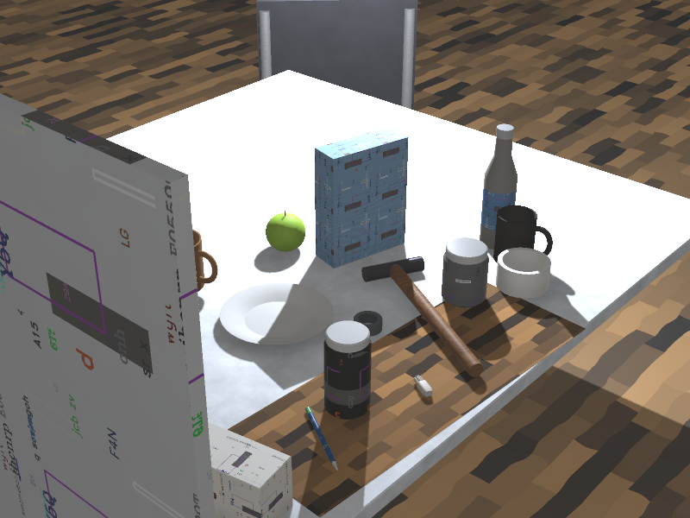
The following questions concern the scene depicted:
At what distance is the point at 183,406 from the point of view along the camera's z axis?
1018mm

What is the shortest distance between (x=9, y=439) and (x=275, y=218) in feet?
2.331

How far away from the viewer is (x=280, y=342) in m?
1.660

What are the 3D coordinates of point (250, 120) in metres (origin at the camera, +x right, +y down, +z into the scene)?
(-0.221, -0.325, 2.468)

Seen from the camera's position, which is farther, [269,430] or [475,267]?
[475,267]

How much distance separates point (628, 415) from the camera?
2600mm

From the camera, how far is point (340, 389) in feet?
4.873

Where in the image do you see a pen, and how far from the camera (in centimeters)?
(321, 437), 147.2 centimeters

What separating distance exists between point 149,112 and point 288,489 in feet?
10.298

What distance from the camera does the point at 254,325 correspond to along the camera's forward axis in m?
1.719

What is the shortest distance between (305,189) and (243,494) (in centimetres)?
96.6

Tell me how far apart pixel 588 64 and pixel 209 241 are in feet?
10.582

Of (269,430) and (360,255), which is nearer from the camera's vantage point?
(269,430)

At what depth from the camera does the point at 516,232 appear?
1850 millimetres

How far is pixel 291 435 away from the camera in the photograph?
58.54 inches

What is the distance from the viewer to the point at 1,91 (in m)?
4.456

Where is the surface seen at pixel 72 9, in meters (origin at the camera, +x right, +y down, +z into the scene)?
(-1.413, -1.296, 5.464)

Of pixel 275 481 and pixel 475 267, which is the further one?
pixel 475 267
